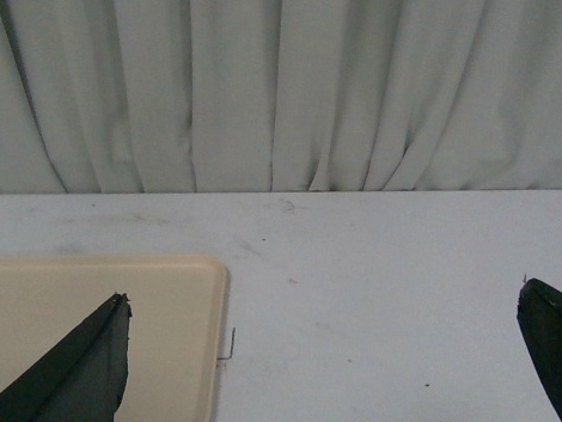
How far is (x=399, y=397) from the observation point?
38.3cm

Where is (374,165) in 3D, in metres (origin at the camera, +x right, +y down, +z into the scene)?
(0.119, -0.058, 0.607)

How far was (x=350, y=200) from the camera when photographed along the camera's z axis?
62.5cm

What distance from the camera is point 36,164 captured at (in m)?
0.598

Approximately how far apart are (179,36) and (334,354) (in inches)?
13.85

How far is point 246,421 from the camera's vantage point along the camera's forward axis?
1.193 ft

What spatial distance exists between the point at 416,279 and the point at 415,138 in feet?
0.576

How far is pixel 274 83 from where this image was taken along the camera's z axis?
1.759ft

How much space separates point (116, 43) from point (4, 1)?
126 millimetres

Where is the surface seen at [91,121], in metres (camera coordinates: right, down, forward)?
(-0.222, -0.105, 0.546)

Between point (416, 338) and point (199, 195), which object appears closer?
point (416, 338)

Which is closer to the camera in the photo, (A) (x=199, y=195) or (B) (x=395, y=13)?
(B) (x=395, y=13)

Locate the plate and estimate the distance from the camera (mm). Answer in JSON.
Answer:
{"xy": [14, 334], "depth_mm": 427}

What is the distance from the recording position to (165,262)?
0.507m

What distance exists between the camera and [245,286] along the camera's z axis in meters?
0.488

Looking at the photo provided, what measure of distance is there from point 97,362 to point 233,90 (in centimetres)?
47.9

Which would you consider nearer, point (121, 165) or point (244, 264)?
point (244, 264)

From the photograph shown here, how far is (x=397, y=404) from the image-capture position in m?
0.378
